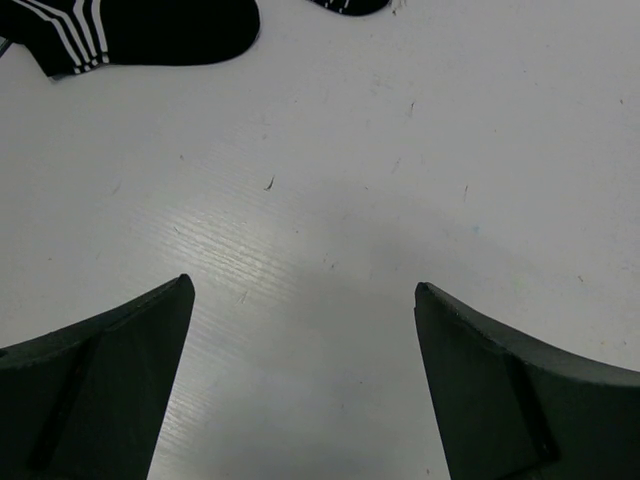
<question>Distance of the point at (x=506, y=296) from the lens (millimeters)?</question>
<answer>319 mm</answer>
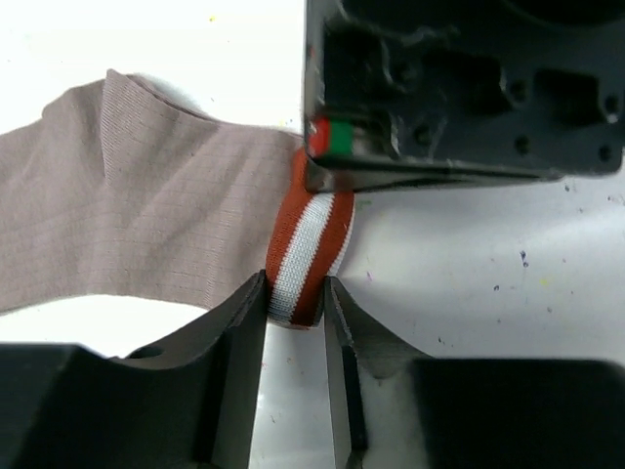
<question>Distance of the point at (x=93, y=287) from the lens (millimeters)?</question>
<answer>170 mm</answer>
